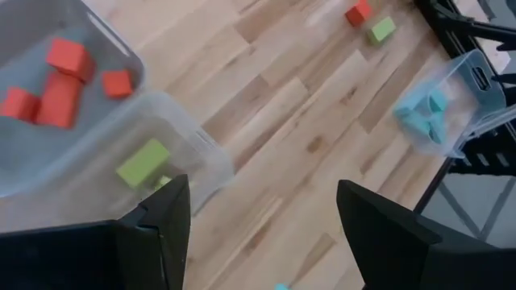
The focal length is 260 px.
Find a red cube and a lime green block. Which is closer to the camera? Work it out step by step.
Red cube: pixel (20, 105), depth ≈ 26.5 cm
Lime green block: pixel (140, 166), depth ≈ 33.2 cm
Depths: 26.5 < 33.2
Answer: red cube
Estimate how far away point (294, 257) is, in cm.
42.6
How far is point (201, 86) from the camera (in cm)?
39.0
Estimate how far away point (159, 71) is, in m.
0.370
